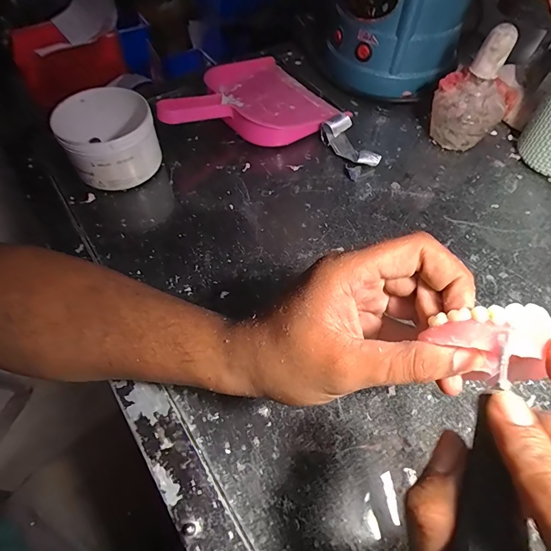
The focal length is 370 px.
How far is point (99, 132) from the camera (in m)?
0.352
